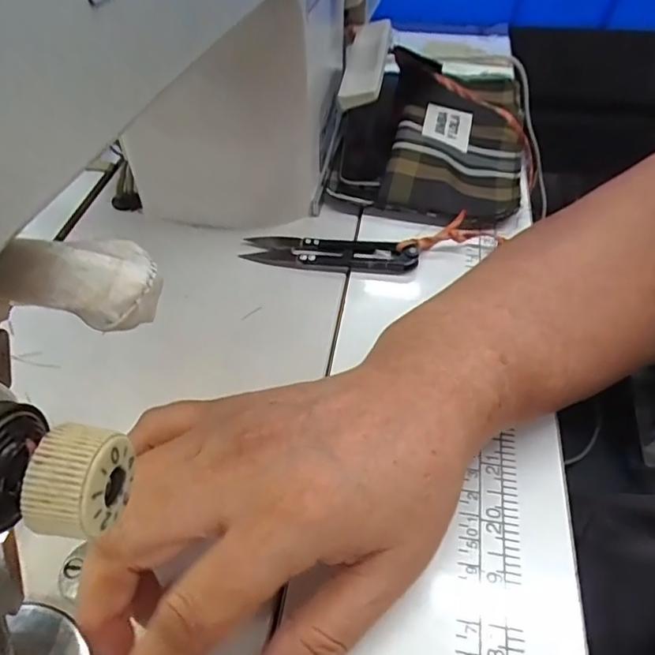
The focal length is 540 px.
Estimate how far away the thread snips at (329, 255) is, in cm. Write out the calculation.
Edge pixels: (241, 255), (418, 264)
True size ≈ 10.4 cm
Size in the image = sqrt((418 - 241)^2 + (264 - 255)^2) = 177 px
Distance = focal length * true size / size in the image = 540 * 10.4 / 177 = 31.7 cm
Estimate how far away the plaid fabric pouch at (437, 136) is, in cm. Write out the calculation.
Edge pixels: (342, 117), (522, 162)
True size ≈ 13.1 cm
Size in the image = sqrt((522 - 342)^2 + (162 - 117)^2) = 186 px
Distance = focal length * true size / size in the image = 540 * 13.1 / 186 = 38.0 cm
